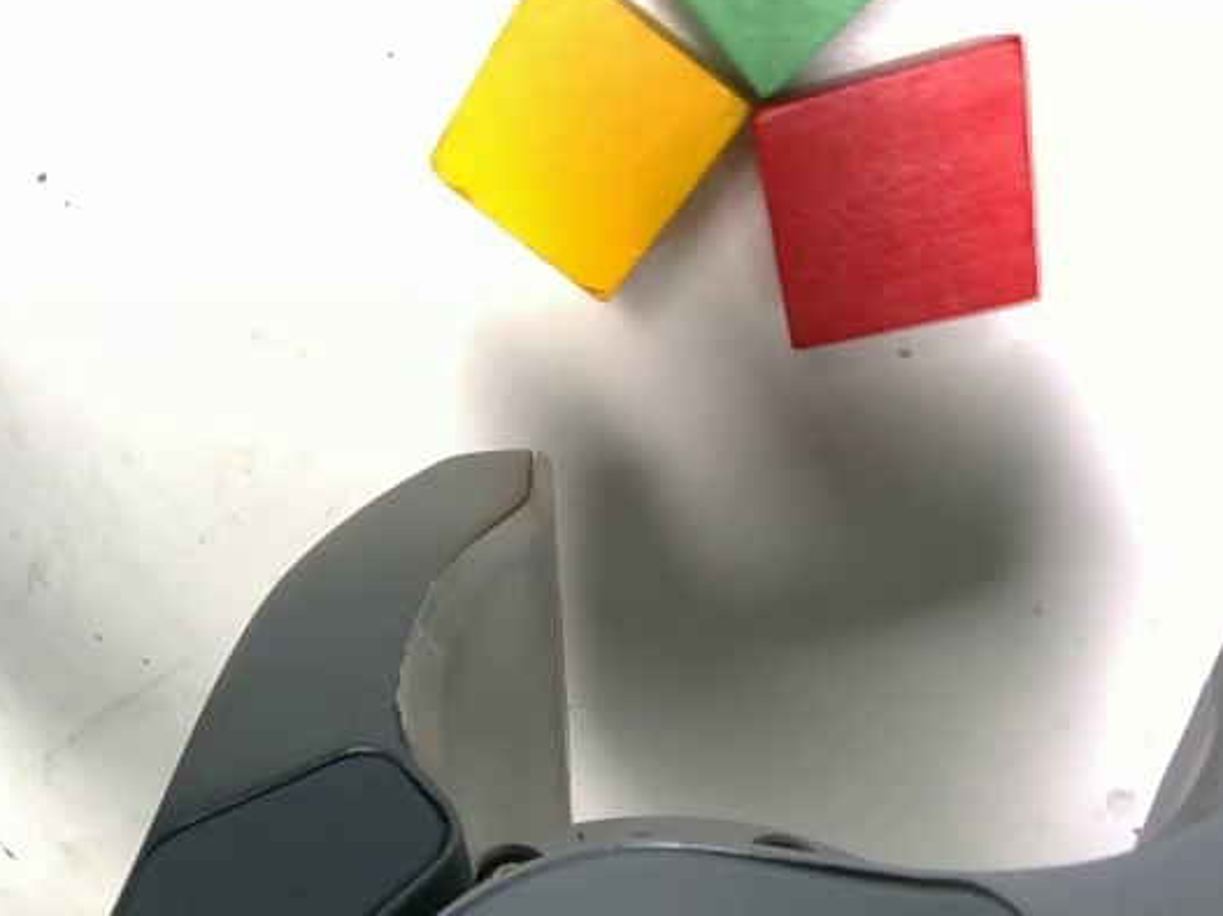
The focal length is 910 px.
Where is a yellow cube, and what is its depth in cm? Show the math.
Position in the image: (587, 126)
Edges: (489, 58), (680, 202)
Size in the image = √((680 - 489)² + (202 - 58)²) = 239 px
Actual size ≈ 3.9 cm
Distance = focal length × actual size / size in the image = 910 × 3.9 / 239 = 14.8 cm
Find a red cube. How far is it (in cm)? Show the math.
Position in the image: (898, 177)
Edges: (883, 74), (932, 320)
Size in the image = √((932 - 883)² + (320 - 74)²) = 251 px
Actual size ≈ 4.0 cm
Distance = focal length × actual size / size in the image = 910 × 4.0 / 251 = 14.5 cm
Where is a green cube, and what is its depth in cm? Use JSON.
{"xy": [768, 31], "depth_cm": 13.9}
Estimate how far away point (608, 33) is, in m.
0.144
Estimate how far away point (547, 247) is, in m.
0.161
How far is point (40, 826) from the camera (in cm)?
34.3
